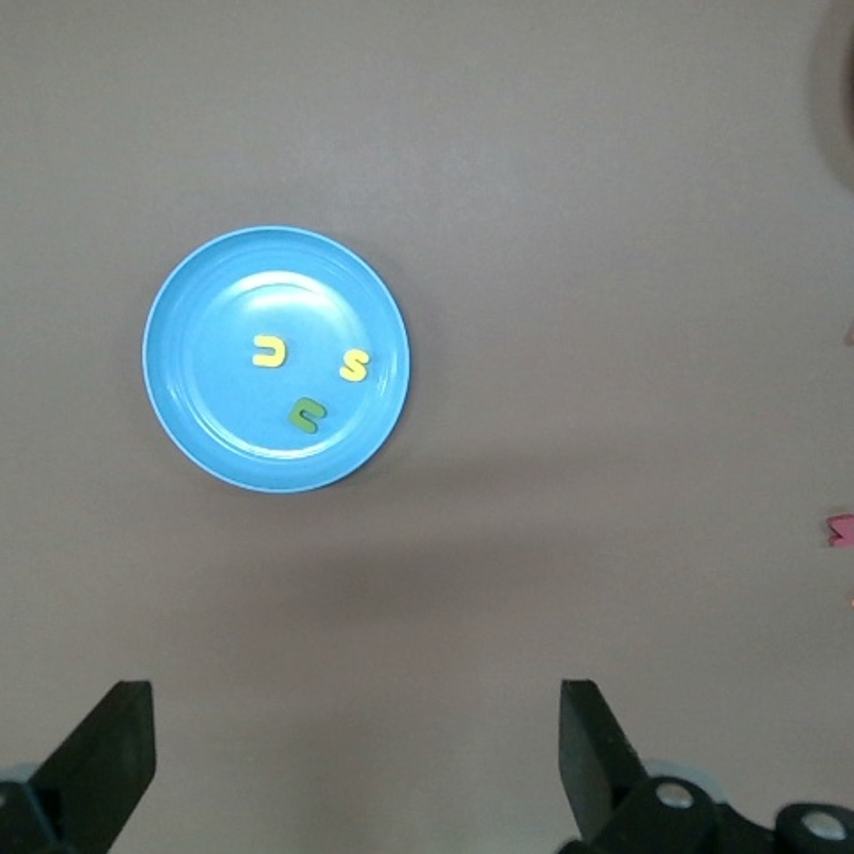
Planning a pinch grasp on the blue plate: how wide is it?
roughly 7.7 inches
